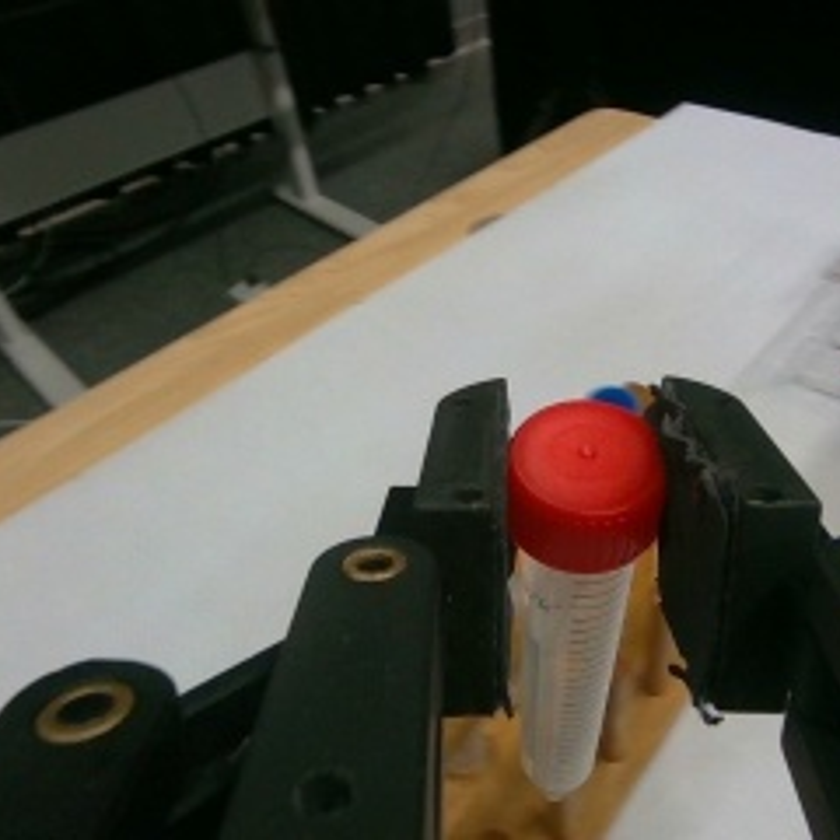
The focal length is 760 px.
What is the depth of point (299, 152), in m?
1.836
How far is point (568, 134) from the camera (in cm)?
73.1
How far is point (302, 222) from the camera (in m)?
1.885
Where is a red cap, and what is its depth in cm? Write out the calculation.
Location: (586, 470)
Edge pixels: (586, 400), (586, 572)
Size in the image = 572 - 400 = 172 px
Actual size ~ 2.3 cm
Depth = focal length * actual size / size in the image = 760 * 2.3 / 172 = 10.2 cm
